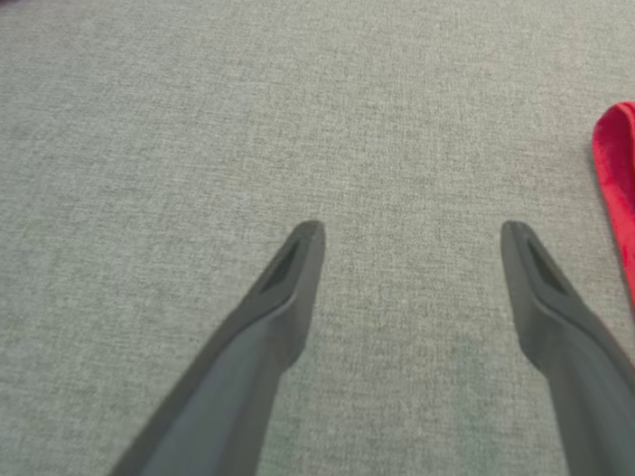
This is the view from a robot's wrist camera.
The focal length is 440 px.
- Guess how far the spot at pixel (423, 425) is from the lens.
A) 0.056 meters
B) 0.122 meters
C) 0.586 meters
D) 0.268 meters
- B
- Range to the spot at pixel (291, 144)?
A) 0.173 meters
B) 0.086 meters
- A
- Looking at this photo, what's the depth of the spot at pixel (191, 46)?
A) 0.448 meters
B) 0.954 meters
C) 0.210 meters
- C
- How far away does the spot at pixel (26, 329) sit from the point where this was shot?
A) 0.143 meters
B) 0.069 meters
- A
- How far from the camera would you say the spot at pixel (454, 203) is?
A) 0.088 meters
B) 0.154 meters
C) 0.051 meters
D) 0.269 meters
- B
